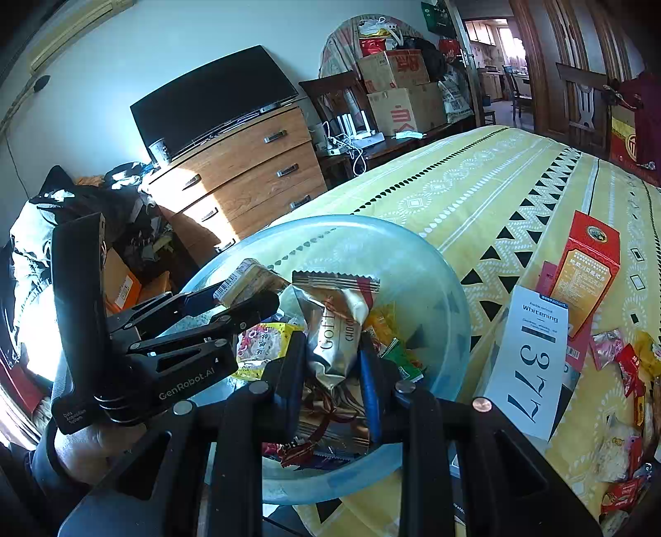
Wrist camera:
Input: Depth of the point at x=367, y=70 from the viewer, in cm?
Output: It's 123.5 cm away.
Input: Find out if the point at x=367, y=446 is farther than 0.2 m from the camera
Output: Nope.
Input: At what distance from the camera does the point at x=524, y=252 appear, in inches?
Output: About 13.7 in.
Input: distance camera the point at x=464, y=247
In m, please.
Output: It's about 0.402 m away.
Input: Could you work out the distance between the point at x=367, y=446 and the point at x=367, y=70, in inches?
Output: It comes to 71.7 in.
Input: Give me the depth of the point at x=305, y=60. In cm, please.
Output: Looks like 116.9 cm.
